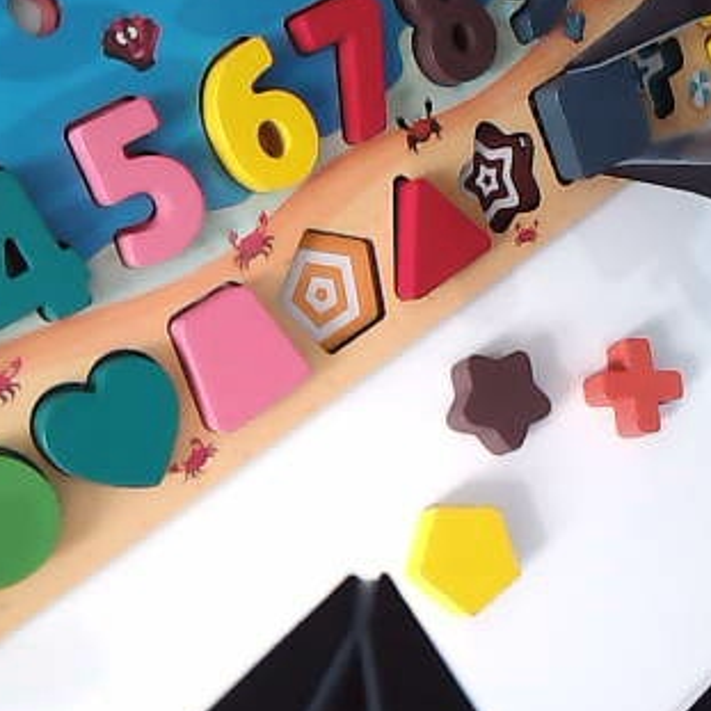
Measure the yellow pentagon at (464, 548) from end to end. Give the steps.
Physical span: about 3.2 cm
Endpoints: (464, 506), (464, 611)
Span in the image = 611 - 506 = 105 px
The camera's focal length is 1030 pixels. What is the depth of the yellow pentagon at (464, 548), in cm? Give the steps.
Distance = focal length * physical span / span in the image = 1030 * 3.2 / 105 = 31.4 cm
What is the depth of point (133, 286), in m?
0.274
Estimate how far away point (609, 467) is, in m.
0.364
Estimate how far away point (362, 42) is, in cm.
29.8
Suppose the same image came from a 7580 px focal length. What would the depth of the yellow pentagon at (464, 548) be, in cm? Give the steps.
Distance = focal length * physical span / span in the image = 7580 * 3.2 / 105 = 231.0 cm
